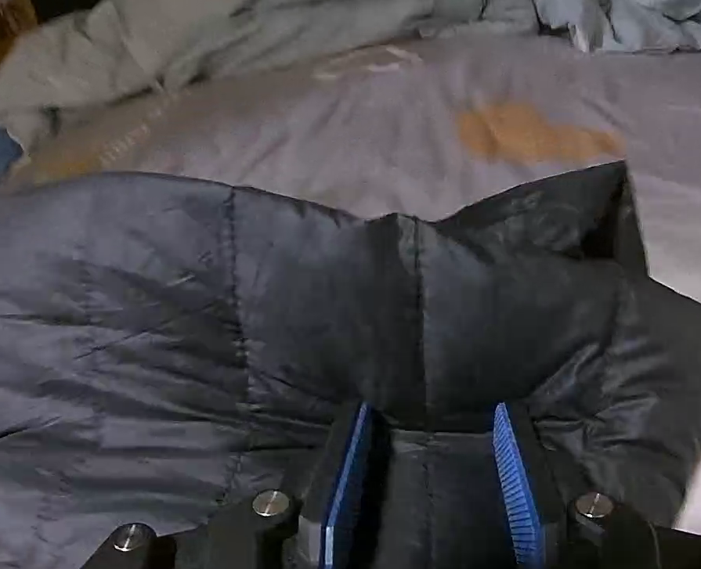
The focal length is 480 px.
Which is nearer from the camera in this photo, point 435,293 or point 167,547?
point 167,547

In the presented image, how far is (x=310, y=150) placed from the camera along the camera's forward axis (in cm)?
40.9

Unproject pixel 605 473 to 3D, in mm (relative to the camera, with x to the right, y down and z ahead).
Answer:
(71, 55, 116)

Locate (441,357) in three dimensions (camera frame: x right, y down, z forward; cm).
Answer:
(2.4, 1.9, 12.6)

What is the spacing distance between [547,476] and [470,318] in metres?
0.05

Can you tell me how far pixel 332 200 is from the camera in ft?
1.08

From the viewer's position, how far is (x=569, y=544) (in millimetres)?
64

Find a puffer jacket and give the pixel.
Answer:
[124, 326]

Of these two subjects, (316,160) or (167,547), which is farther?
(316,160)

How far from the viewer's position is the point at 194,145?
49.8 centimetres

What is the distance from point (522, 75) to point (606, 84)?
3.51 inches

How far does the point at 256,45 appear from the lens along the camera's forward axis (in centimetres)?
63.5

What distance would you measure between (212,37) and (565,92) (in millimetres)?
509

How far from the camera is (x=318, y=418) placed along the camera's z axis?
13.9 centimetres

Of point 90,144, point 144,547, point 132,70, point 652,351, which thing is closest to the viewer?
point 144,547

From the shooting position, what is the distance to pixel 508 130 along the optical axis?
1.170 feet

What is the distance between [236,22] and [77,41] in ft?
1.17

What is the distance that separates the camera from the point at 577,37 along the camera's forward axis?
1.619 ft
